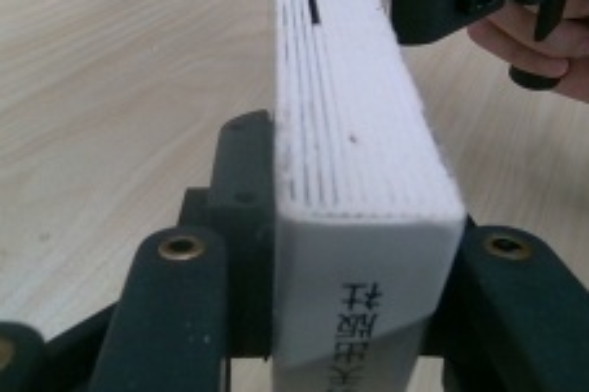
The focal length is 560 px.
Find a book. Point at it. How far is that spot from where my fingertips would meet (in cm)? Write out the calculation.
Where the fingertips would meet: at (310, 154), depth ≈ 11.2 cm
Book: at (367, 198), depth ≈ 5.9 cm
Forward = object depth − fingertip depth = 5.9 − 11.2 = -5.3 cm
Right of the fingertips ≈ 0.1 cm
Down from the fingertips ≈ 0.2 cm
Total distance = √(forward² + right² + down²) = √((-5.3)² + 0.1² + 0.2²) = 5.3 cm
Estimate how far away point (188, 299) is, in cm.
6.2
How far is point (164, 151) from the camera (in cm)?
25.6
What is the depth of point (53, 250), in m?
0.204
